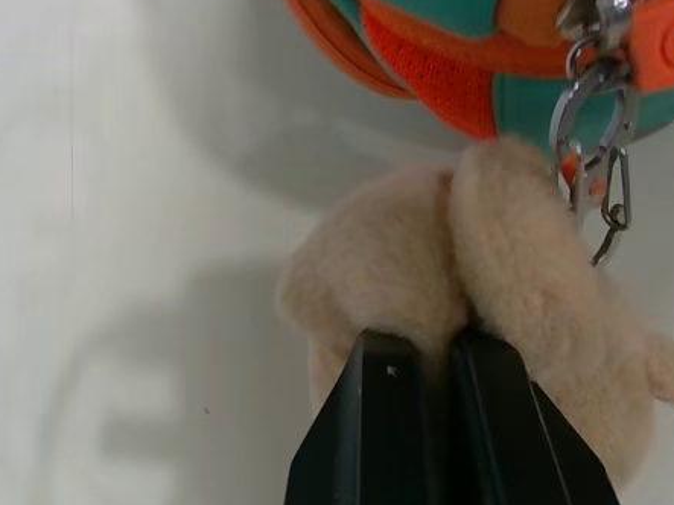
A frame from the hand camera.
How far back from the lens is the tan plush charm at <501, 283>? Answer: approx. 8.2 cm
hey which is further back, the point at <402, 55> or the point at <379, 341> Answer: the point at <402, 55>
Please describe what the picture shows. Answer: A black gripper holds a fuzzy tan plush item beside a silver metal clasp and an orange and teal fabric object, above a pale surface.
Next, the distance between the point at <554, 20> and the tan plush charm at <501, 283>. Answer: approx. 4.3 cm
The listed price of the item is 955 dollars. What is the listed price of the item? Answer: 955 dollars
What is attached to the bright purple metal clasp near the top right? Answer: The metal clasp near the top right is silver, not purple.
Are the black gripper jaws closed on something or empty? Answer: Closed on something
